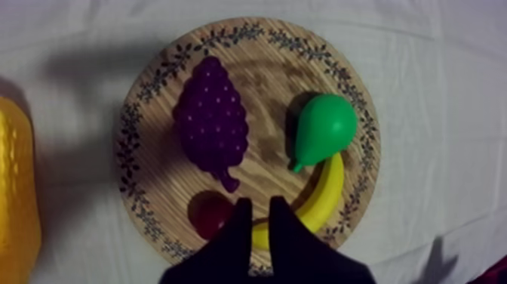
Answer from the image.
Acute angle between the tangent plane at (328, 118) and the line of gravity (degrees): 64
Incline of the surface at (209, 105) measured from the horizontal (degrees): 13
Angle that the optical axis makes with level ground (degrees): 75
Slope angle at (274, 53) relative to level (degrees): 9
